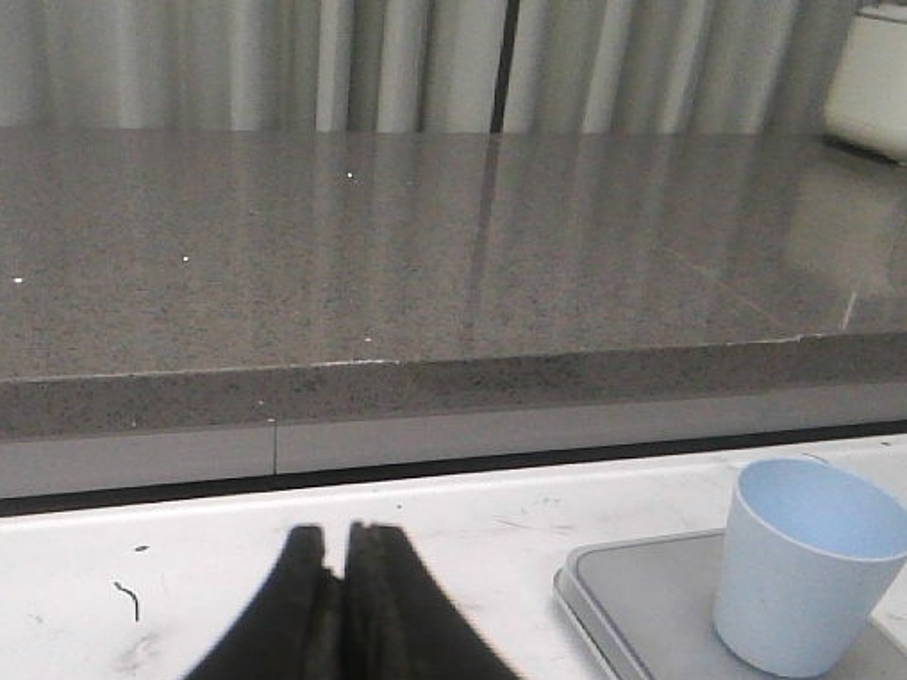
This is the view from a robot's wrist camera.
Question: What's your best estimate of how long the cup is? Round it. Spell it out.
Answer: ten centimetres

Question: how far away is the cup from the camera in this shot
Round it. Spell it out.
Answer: thirty-seven centimetres

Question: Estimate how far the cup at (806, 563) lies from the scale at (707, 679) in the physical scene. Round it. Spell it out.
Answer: eight centimetres

